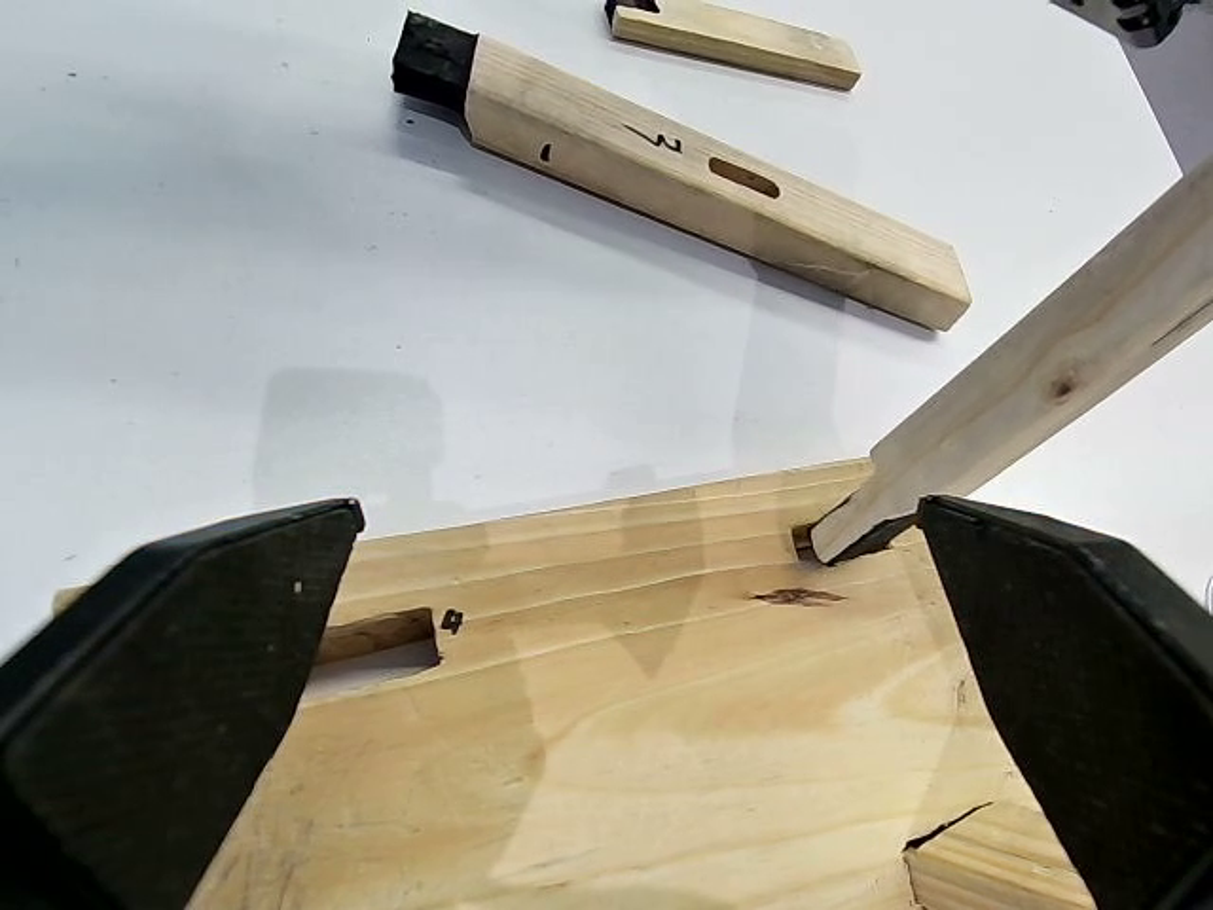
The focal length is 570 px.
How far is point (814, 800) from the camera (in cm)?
14.9
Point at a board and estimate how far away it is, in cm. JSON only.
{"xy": [626, 742], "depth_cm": 13.9}
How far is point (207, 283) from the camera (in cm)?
17.5
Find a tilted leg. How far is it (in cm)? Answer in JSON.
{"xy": [1062, 351], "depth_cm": 11.2}
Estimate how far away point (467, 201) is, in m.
0.215
